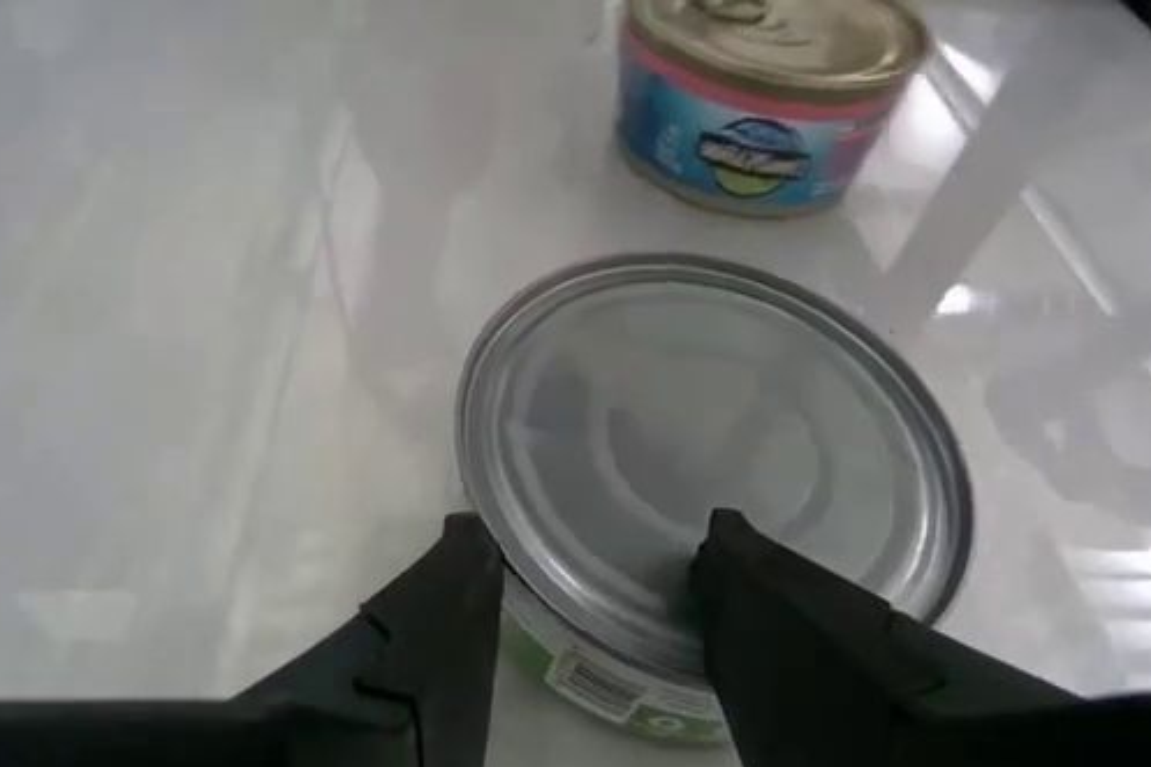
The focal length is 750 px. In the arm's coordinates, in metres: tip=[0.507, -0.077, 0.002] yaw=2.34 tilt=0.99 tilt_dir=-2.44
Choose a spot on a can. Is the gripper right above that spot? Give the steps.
Can: at (682, 392)
Where the gripper would land: (595, 556)
Gap right in the picture ≈ 0.017 m
Gap up in the picture ≈ 0.031 m
Picture right, in the arm's axes = (cos(yaw), sin(yaw)) = (cos(2.34), sin(2.34)) = (-0.696, 0.718)
Picture up, in the arm's axes = (-sin(yaw), cos(yaw)) = (-0.718, -0.696)
Move = gap right × picture right + gap up × picture up = 0.017 × (-0.696, 0.718) + 0.031 × (-0.718, -0.696) = (-0.034, -0.009) m
New position = tip + move = (0.507, -0.077) + (-0.034, -0.009) = (0.473, -0.086) m
Length of the move = √((-0.034)² + (-0.009)²) = 0.035 m
Lined up (within 0.02 m)? 0.035 ≥ 0.02, so no
